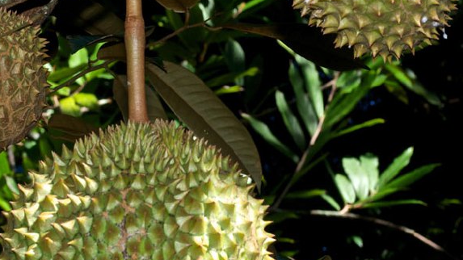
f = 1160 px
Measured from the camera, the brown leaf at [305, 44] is 1.03 m away.
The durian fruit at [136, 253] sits 0.80 m from the camera.
